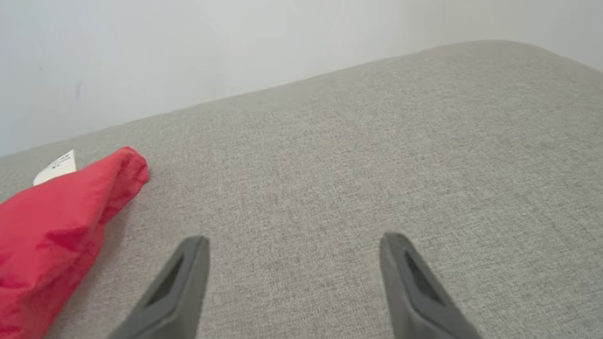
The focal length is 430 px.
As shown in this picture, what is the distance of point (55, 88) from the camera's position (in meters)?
0.562

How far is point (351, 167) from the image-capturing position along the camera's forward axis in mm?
254

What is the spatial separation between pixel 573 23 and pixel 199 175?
607 mm

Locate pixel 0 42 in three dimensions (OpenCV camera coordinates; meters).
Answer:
(-0.354, -0.149, 0.532)

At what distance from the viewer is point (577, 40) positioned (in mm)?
638

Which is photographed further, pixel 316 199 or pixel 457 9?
pixel 457 9

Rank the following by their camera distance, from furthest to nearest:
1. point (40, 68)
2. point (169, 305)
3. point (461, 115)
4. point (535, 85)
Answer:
point (40, 68) > point (535, 85) > point (461, 115) > point (169, 305)

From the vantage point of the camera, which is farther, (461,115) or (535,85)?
(535,85)

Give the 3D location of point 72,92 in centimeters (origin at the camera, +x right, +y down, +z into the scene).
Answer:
(-29.0, -9.7, 56.7)

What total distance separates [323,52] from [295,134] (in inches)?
12.62

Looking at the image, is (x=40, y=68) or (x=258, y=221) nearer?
(x=258, y=221)

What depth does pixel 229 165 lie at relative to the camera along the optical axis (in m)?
0.280

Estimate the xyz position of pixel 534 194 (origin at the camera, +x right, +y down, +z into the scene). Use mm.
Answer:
(116, 12, 209)

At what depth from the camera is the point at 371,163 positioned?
0.254 meters

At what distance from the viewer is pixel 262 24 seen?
0.569 metres

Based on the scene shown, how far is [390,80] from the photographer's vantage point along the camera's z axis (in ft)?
1.226

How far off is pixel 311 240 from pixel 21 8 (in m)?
0.503

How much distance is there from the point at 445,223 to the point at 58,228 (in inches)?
7.14

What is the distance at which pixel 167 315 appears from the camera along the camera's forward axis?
0.267 feet

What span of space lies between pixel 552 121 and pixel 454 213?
0.116 meters

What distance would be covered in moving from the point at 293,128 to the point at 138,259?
14.5 centimetres

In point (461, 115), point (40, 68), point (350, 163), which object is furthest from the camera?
point (40, 68)

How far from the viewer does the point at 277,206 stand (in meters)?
0.232
